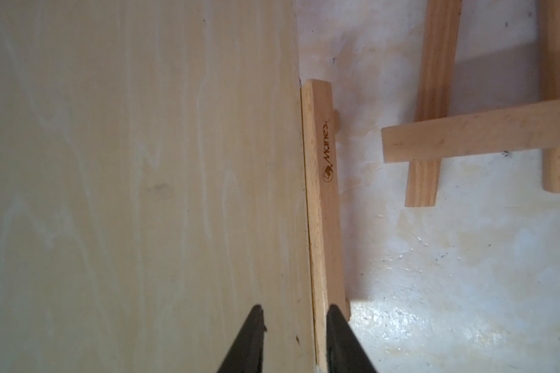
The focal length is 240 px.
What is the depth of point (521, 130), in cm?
11.5
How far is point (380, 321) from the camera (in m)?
0.202
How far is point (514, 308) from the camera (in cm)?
15.9
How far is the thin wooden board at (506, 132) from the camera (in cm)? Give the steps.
Actual size ~ 1.9 cm
Edge pixels: (503, 109), (509, 150)
Size in pixels = sqrt((509 - 503)**2 + (150 - 109)**2) = 41 px
Depth = focal length * actual size / size in pixels = 240 * 1.9 / 41 = 11.1 cm
